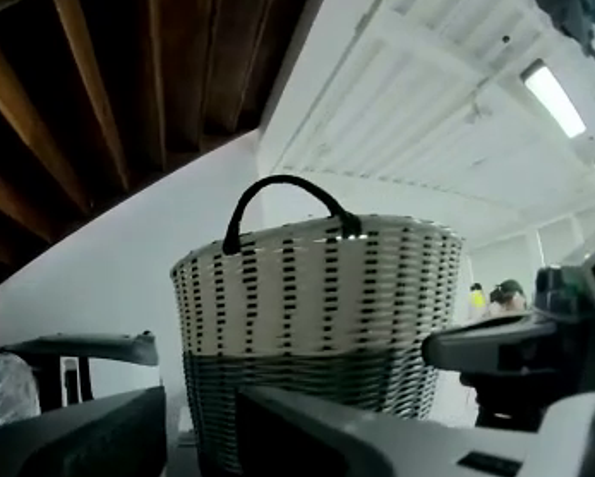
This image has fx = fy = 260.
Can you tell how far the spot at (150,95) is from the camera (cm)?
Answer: 91.6 centimetres from the camera.
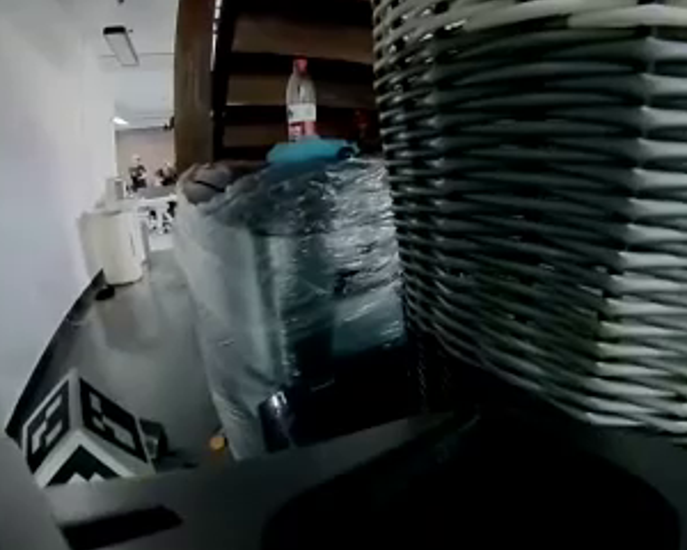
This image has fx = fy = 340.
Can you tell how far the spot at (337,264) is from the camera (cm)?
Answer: 70.5 centimetres from the camera.
